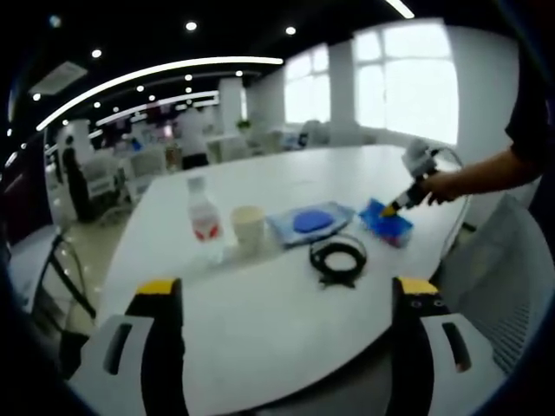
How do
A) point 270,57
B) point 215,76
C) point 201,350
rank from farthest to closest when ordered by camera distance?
point 215,76
point 270,57
point 201,350

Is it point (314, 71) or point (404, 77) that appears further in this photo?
point (314, 71)

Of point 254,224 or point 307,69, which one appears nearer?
point 254,224

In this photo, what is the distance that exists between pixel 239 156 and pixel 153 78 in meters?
3.891

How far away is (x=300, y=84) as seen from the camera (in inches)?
150.98

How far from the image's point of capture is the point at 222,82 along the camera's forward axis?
4.687m

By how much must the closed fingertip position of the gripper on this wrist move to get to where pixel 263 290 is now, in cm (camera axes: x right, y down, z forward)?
(-3.2, 9.3, 15.4)

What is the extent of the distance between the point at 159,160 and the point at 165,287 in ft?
7.524

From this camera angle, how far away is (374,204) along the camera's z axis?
1.414 feet

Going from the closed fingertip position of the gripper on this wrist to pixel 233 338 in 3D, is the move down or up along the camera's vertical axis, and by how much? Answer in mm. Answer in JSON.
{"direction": "down", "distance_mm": 135}

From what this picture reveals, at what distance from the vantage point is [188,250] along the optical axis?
0.371 metres

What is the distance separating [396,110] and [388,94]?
0.288 meters

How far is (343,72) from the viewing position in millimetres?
2548

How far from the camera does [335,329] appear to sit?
20.4cm

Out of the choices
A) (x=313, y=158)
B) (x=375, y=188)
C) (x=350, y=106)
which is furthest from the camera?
(x=350, y=106)

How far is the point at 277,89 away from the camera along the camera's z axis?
4.713 meters

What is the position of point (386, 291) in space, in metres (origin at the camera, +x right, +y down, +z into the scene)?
(0.173, 0.149, 0.251)

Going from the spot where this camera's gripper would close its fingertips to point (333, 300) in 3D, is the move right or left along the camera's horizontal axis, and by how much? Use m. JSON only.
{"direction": "right", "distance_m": 0.080}

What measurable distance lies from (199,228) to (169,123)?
10.877ft

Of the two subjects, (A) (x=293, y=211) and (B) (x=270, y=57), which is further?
(B) (x=270, y=57)

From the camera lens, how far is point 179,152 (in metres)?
2.564

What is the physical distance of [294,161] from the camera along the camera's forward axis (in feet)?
3.544

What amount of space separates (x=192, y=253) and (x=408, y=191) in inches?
19.34

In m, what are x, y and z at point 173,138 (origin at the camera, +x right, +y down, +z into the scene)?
(-1.969, -1.164, 2.725)

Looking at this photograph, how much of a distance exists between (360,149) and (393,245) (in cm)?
135.1

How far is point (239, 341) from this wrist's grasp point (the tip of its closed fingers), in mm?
162

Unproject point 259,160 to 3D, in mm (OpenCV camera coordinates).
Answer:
(-153, -268, 1133)
